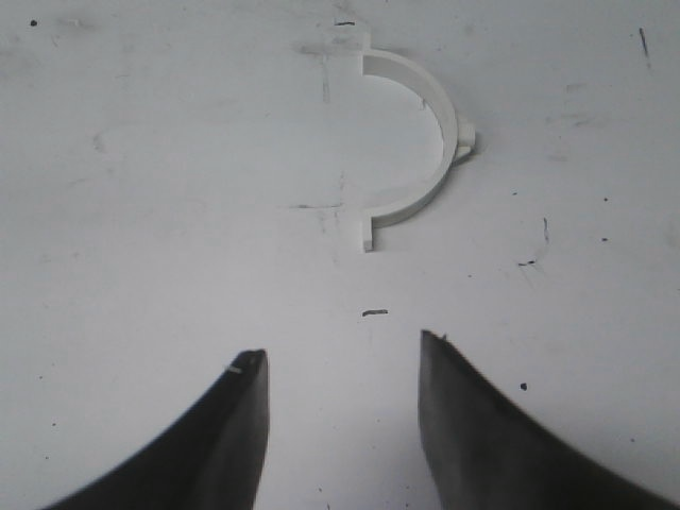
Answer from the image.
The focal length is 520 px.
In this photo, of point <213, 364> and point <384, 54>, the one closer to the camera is point <213, 364>.
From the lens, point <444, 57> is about 0.375 m away.
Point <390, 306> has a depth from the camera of 0.319 m.
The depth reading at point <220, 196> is 0.346 m.
